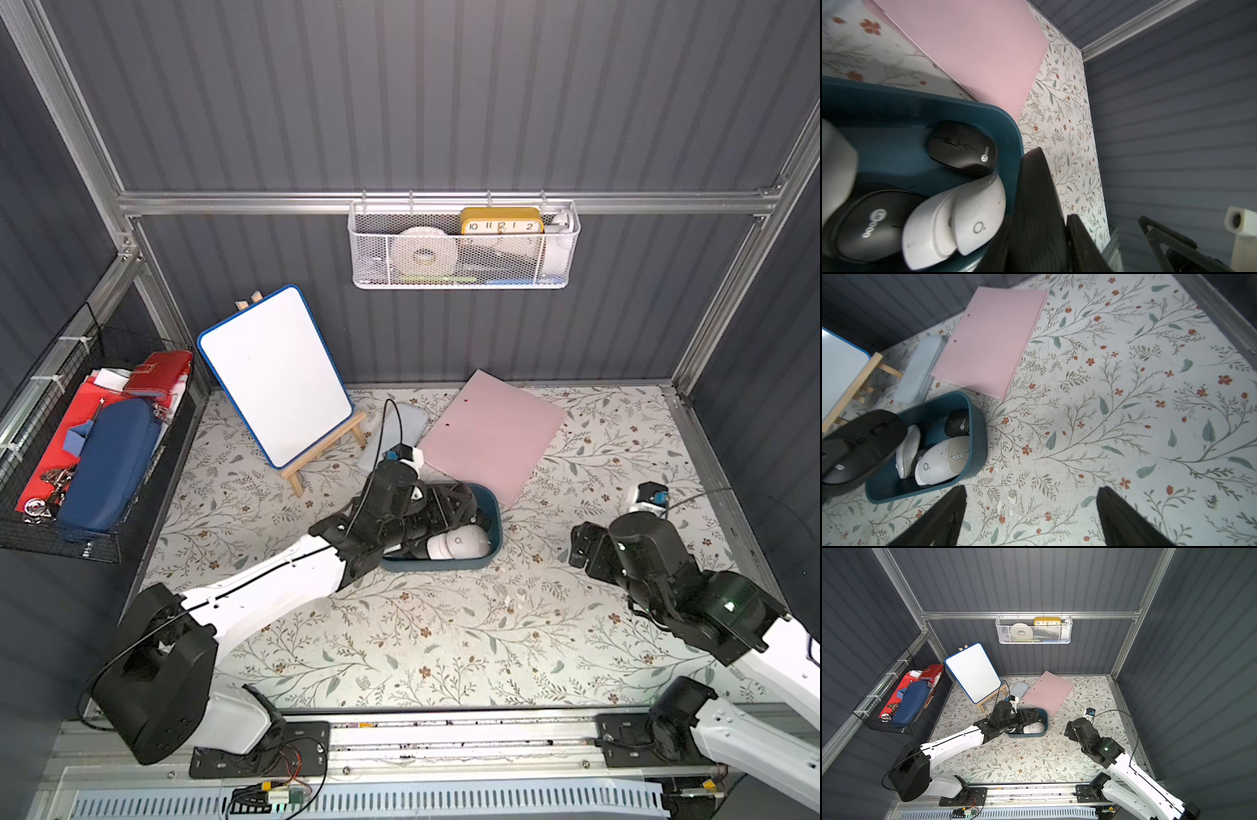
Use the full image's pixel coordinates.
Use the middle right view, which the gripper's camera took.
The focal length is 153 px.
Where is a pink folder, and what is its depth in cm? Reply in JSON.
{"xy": [986, 342], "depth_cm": 40.9}
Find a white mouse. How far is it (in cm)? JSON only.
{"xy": [942, 462], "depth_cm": 26.0}
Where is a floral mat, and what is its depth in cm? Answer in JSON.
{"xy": [1127, 415], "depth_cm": 25.9}
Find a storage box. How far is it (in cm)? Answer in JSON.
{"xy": [977, 438], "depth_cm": 27.5}
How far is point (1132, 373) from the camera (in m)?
0.279
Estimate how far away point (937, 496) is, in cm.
31.6
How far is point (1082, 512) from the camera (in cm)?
23.4
